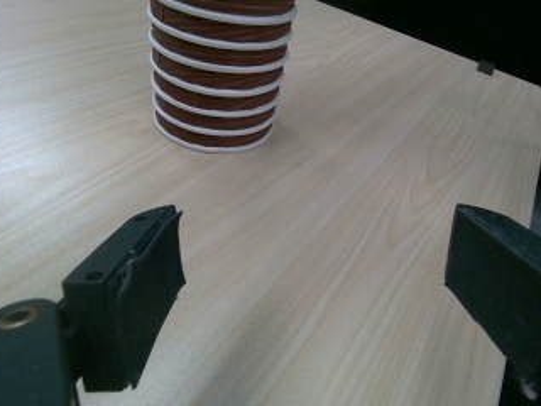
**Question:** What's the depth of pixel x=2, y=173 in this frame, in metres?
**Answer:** 0.201

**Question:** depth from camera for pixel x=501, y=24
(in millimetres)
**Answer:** 927

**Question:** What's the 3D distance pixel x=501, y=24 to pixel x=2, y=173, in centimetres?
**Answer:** 113.0

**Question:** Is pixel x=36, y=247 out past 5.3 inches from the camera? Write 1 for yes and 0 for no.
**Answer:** 1

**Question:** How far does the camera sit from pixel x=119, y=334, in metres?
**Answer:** 0.067

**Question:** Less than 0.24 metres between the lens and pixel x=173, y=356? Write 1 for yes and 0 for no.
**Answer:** 1

